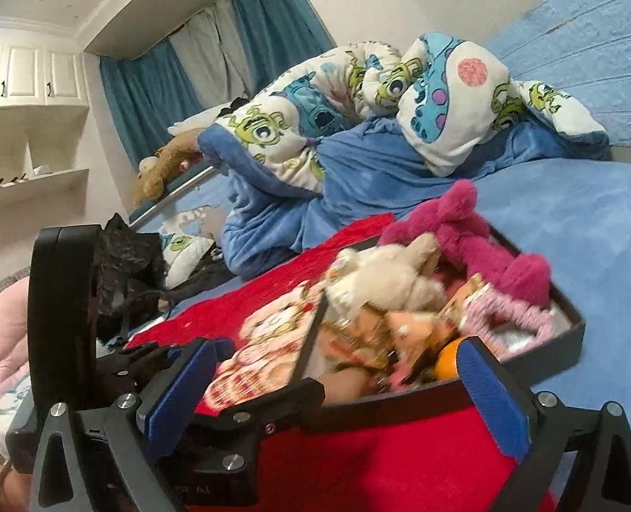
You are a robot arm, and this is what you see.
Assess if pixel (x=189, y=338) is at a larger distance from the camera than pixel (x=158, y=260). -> No
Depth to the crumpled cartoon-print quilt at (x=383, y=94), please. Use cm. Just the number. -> 76.4
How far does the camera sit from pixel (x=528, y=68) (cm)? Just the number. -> 52.2
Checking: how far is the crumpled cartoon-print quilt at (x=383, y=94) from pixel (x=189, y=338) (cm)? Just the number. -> 86.0
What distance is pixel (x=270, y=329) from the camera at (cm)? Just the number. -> 42.3
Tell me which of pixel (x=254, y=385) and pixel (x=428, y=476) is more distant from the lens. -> pixel (x=254, y=385)
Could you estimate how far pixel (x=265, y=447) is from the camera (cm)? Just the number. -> 19.3
